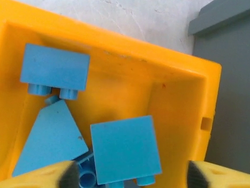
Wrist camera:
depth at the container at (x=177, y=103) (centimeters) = 14
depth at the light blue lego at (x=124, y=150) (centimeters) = 11
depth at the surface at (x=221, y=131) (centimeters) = 13
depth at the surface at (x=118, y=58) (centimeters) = 11
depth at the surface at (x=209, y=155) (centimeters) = 14
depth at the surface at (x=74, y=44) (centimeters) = 10
